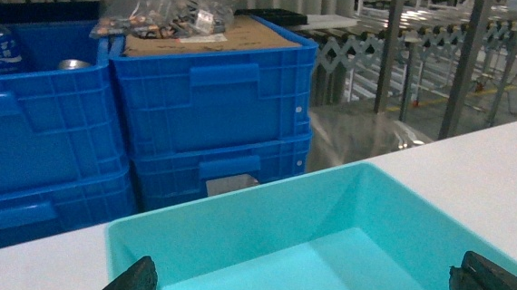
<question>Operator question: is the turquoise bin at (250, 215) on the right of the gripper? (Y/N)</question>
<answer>N</answer>
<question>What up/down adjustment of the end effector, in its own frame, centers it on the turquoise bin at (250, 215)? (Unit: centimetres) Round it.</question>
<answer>down 18</answer>
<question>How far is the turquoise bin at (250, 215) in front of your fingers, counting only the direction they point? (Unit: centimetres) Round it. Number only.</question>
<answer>27</answer>
